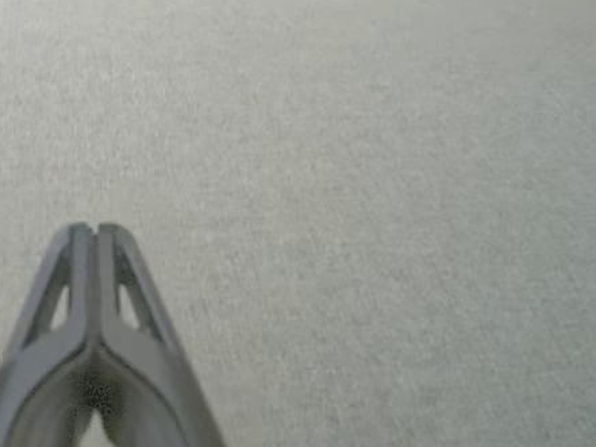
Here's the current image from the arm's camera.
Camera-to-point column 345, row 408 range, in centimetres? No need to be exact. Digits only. 22
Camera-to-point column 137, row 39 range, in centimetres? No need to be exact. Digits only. 35
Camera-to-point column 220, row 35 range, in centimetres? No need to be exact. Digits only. 37
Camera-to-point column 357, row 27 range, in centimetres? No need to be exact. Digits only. 40
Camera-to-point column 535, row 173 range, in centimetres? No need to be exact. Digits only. 32
